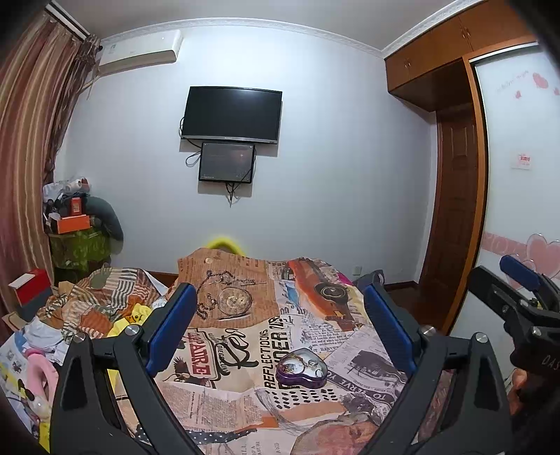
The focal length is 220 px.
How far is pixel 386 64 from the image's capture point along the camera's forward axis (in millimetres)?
1544

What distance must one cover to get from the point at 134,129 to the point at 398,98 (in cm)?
248.9

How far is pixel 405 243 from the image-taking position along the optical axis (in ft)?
6.506

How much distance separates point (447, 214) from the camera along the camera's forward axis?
166.8 cm

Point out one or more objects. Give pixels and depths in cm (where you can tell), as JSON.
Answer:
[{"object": "printed bedspread", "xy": [245, 396], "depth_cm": 29.4}, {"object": "wooden wardrobe", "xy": [452, 196], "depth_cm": 160.9}, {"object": "TV", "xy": [230, 115], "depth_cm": 140.5}, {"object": "purple heart-shaped tin", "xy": [301, 368], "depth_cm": 36.6}, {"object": "red box", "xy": [31, 291]}]

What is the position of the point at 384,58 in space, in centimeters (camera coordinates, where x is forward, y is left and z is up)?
(155.1, -109.5, 176.3)

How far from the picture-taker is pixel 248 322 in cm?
65.3

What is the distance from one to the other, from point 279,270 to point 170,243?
1.018 meters

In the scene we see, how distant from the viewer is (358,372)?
362mm

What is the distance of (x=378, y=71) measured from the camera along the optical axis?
1.593m

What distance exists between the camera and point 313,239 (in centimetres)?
177.6

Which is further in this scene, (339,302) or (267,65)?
(267,65)

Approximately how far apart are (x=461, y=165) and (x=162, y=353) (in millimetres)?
2349

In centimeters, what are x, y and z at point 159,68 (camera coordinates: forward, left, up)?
(125.7, 104.0, 135.6)

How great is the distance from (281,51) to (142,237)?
197.1 centimetres

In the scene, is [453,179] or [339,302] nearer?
[339,302]

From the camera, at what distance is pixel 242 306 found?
728 millimetres
